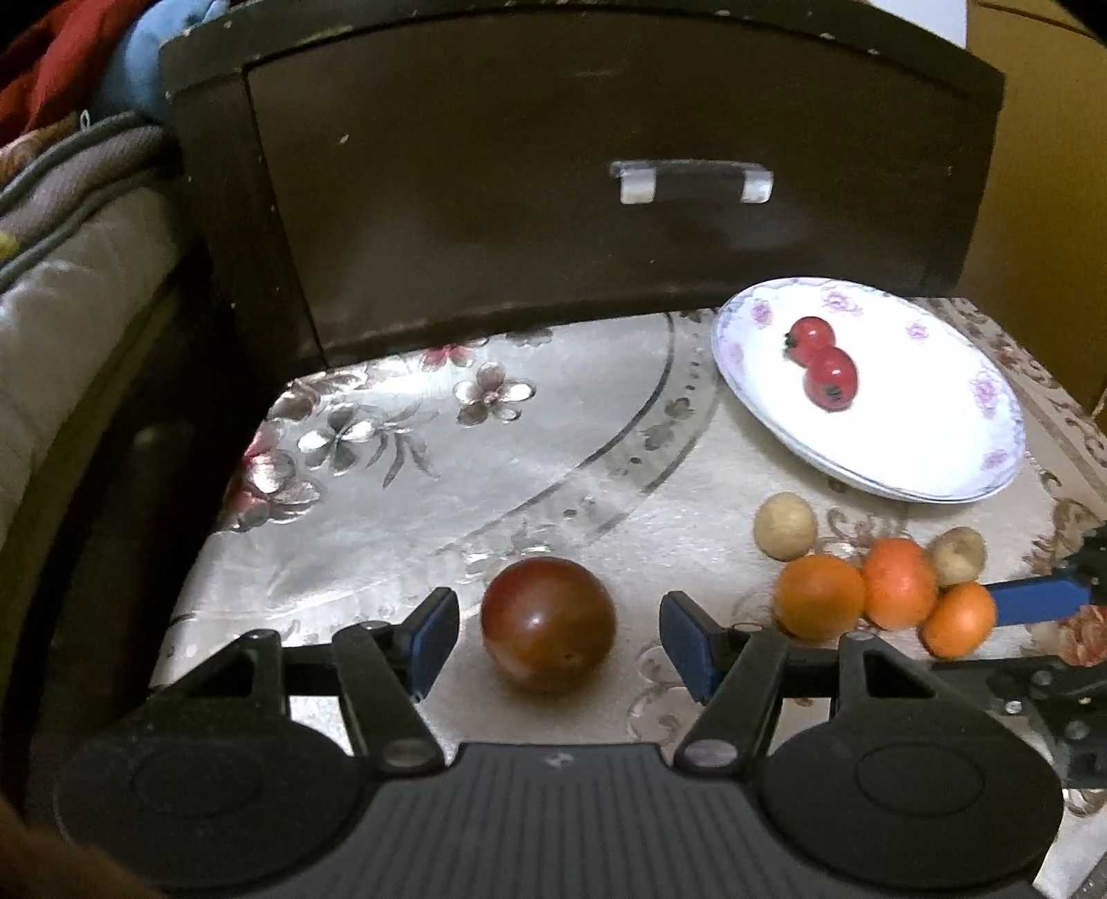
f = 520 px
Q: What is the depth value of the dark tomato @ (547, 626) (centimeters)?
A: 14.0
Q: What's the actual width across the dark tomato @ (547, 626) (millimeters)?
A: 41
